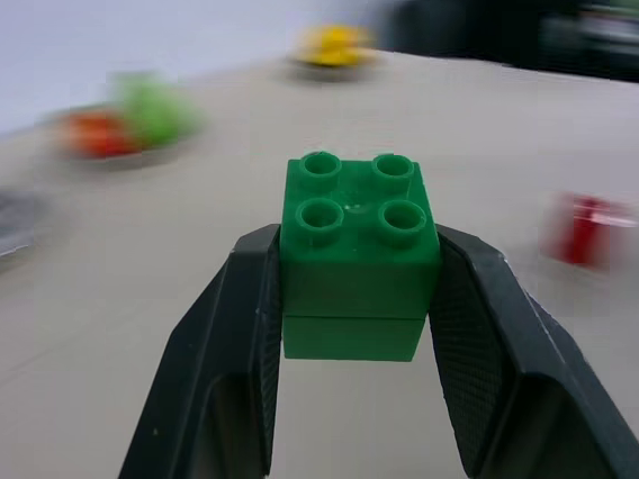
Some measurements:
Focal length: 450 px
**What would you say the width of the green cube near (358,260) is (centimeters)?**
3

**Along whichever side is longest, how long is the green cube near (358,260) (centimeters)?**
5

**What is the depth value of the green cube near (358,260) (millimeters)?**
84

